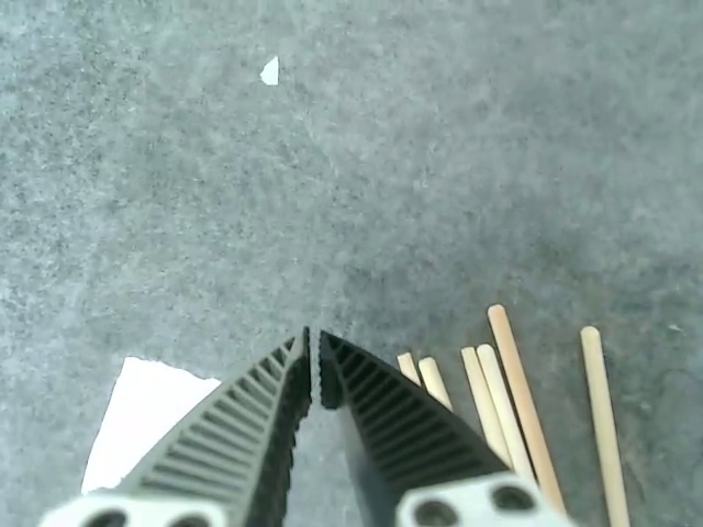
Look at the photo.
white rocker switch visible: no
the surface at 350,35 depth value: 17.4 centimeters
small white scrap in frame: yes
